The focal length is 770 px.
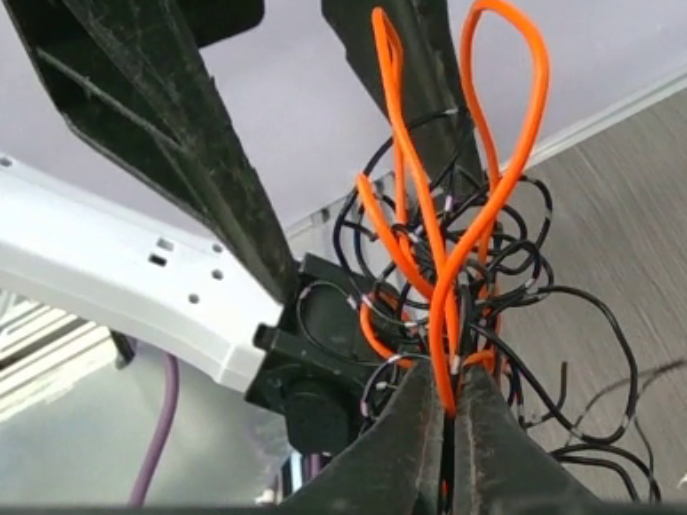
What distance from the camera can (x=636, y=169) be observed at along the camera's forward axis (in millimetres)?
564

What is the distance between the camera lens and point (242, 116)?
69.4cm

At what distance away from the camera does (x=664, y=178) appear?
54.2cm

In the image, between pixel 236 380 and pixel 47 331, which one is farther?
pixel 47 331

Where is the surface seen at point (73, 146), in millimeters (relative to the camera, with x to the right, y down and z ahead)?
(-223, -92, 693)

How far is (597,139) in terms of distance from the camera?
2.014ft

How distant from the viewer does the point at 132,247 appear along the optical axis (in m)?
0.401

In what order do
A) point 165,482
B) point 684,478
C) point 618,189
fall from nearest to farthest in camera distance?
point 684,478 → point 618,189 → point 165,482

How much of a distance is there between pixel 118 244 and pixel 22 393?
0.494 metres

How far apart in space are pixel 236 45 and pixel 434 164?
19.72 inches

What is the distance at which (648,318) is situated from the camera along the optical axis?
0.466 m

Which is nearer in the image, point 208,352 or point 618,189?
point 208,352

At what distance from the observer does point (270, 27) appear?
0.644m

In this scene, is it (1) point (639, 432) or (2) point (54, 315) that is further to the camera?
(2) point (54, 315)

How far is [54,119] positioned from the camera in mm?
678

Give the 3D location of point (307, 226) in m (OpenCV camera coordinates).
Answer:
(-0.031, -0.029, 0.755)

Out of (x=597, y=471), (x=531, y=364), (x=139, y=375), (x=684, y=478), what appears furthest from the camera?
(x=139, y=375)

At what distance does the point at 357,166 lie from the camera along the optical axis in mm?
736

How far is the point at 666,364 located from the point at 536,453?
38.5 centimetres

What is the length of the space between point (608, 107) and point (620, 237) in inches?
7.48

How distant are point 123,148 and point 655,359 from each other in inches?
14.00

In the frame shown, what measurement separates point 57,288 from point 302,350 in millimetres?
123

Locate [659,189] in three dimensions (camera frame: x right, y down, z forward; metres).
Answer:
(0.231, -0.050, 0.537)
